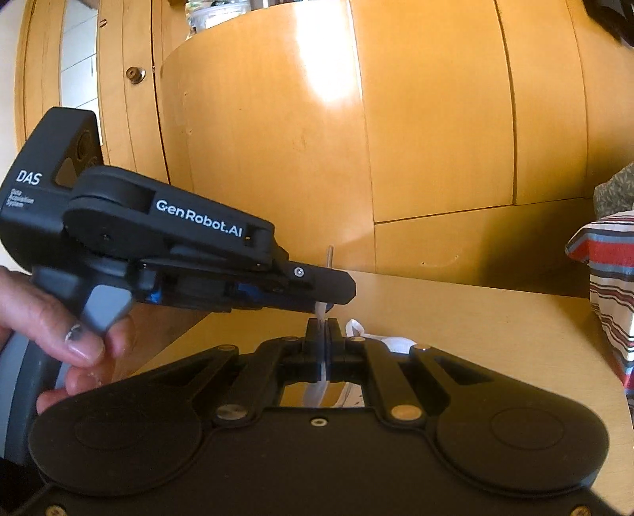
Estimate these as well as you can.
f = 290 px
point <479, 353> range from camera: 13.4 inches
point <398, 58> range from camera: 20.0 inches
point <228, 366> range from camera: 3.3 inches
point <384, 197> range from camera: 24.8 inches
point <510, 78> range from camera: 21.9 inches
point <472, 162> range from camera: 25.0 inches
